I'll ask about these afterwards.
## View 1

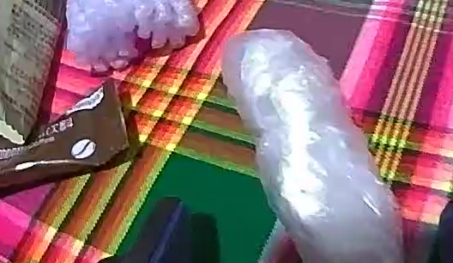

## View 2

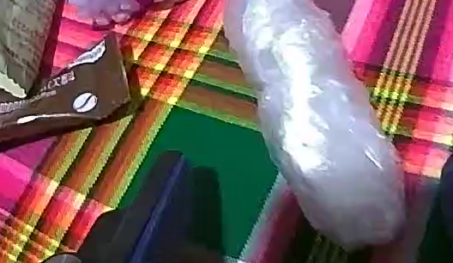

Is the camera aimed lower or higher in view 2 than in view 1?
Lower.
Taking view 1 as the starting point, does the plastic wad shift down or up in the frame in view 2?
Up.
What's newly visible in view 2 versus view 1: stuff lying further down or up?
Down.
